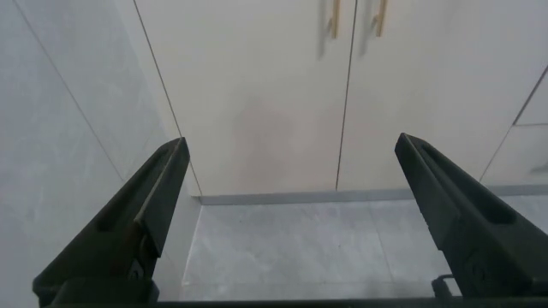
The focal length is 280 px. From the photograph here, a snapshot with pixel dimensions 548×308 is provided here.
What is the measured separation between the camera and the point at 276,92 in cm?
59.0

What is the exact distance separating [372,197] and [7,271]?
813 millimetres

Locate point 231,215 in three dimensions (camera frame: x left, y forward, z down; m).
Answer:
(0.133, 0.861, 0.179)

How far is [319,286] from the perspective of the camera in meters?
0.698

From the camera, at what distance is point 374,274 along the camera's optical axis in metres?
0.714

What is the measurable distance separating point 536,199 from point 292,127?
80.2 cm

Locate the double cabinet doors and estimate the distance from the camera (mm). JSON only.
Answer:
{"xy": [257, 102], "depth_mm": 603}

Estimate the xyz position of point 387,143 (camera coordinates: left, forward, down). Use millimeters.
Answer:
(-274, 684, -33)

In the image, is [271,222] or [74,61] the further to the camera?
[271,222]

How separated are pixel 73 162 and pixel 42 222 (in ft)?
0.293

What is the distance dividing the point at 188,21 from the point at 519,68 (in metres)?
0.653

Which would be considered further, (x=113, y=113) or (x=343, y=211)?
(x=343, y=211)

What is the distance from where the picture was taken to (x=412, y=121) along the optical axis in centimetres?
64.4

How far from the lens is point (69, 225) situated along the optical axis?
1.247 ft

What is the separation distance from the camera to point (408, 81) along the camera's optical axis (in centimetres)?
57.7

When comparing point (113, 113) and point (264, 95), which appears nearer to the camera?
point (113, 113)

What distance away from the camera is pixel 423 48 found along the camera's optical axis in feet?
1.746

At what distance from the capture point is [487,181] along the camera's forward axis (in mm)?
780
